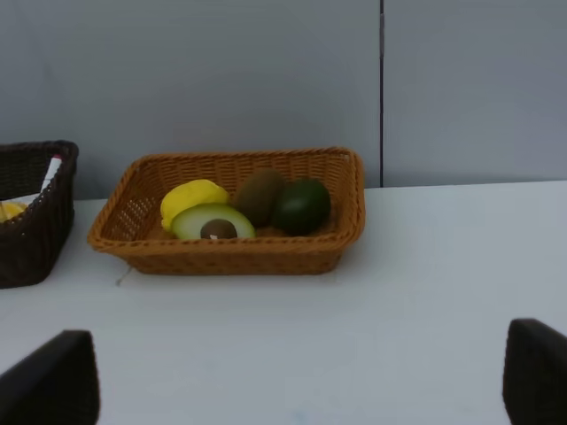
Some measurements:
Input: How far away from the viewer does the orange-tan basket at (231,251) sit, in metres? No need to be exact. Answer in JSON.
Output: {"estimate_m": 0.53}
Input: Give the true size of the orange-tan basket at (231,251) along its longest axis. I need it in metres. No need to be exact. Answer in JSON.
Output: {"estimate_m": 0.29}
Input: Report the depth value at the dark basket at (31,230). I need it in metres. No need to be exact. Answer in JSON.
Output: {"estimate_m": 0.57}
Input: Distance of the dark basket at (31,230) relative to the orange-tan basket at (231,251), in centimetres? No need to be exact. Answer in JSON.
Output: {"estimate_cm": 22}
